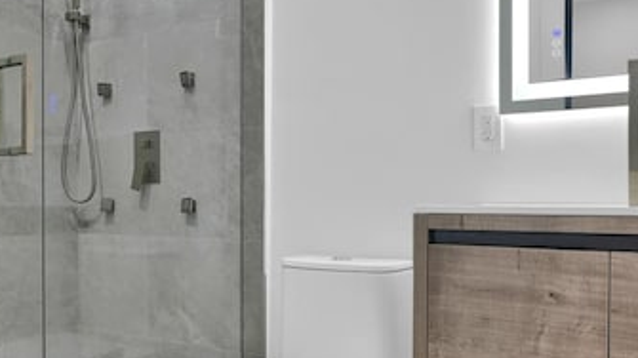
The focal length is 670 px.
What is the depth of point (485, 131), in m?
1.804
